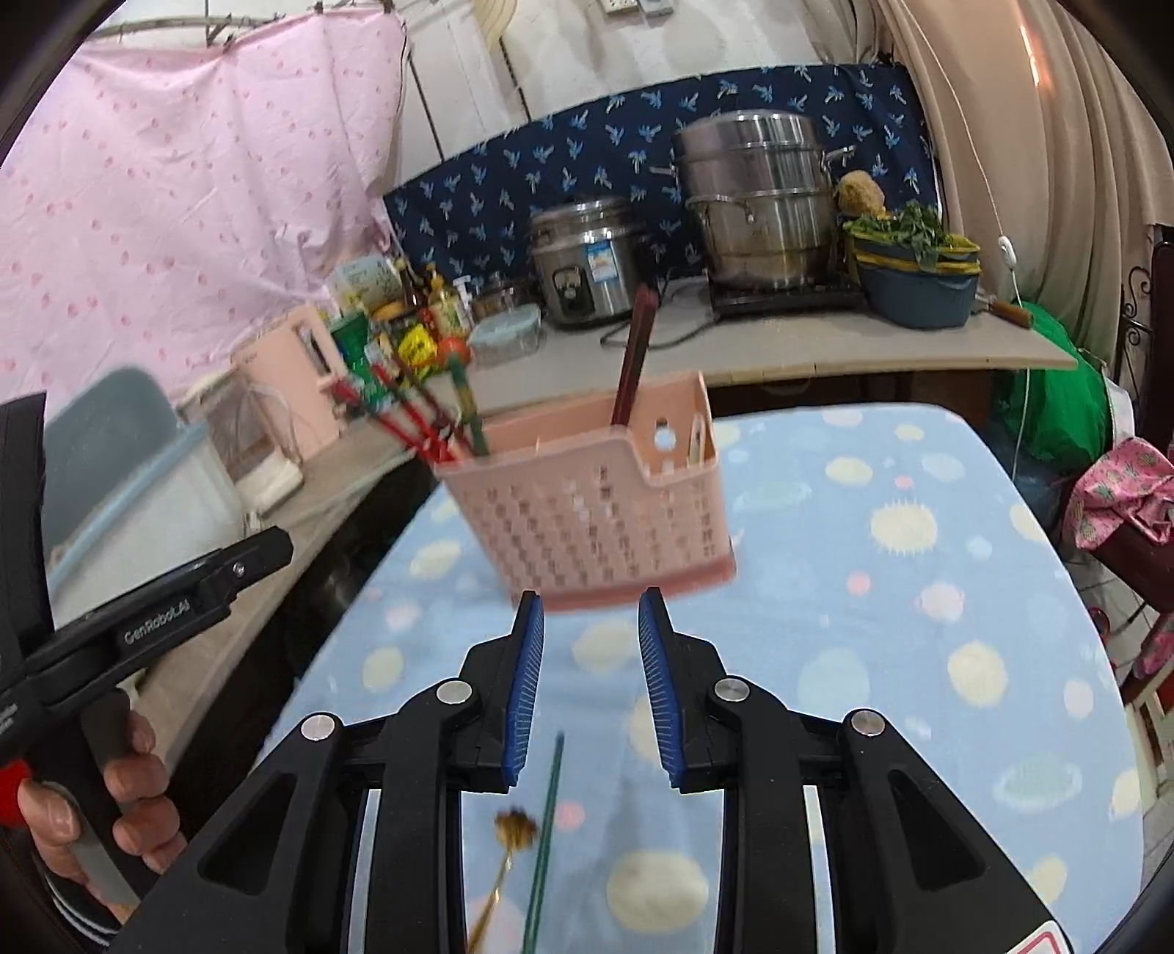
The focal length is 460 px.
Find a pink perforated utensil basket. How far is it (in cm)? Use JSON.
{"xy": [585, 511], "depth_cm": 30.1}
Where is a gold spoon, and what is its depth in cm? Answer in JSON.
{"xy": [515, 829], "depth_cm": 21.0}
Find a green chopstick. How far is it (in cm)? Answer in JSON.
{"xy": [556, 766], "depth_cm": 24.8}
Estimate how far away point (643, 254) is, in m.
0.831
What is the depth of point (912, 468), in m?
0.359
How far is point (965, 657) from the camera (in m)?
0.202
